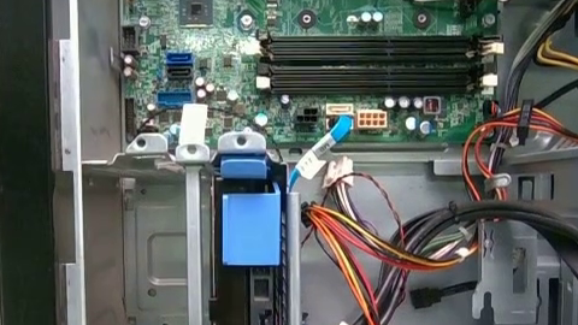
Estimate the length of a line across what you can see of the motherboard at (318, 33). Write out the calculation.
Real size ≈ 24.5 cm
Edge pixels: (123, 33), (495, 33)
Size in the image = 495 − 123 = 372 px
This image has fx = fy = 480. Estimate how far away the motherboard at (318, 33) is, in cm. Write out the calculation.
Distance from the camera = focal length × real size ÷ size in the image = 480 × 24.5 ÷ 372 = 31.6 cm
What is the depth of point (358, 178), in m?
0.327
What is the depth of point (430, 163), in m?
0.327
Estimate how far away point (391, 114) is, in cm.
31.3
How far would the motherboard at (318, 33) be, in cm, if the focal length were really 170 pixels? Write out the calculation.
Distance from the camera = focal length × real size ÷ size in the image = 170 × 24.5 ÷ 372 = 11.2 cm
